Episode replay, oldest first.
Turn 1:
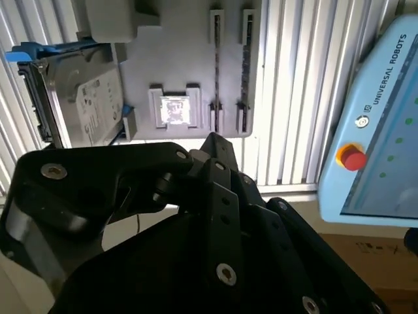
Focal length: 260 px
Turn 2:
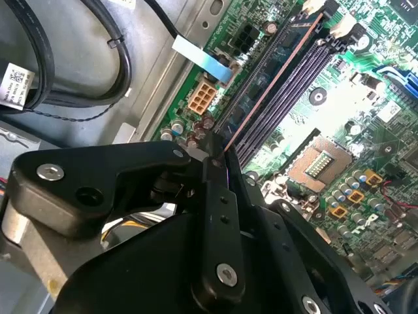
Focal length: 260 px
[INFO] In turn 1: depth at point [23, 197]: 7 centimetres.
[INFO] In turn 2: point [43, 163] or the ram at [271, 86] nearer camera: Point [43, 163].
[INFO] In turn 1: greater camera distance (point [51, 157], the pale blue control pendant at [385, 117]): The pale blue control pendant at [385, 117].
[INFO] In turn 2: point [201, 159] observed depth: 13 centimetres.
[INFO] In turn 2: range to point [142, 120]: 18 centimetres.
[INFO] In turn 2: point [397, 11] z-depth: 15 centimetres.
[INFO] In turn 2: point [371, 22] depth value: 15 centimetres.
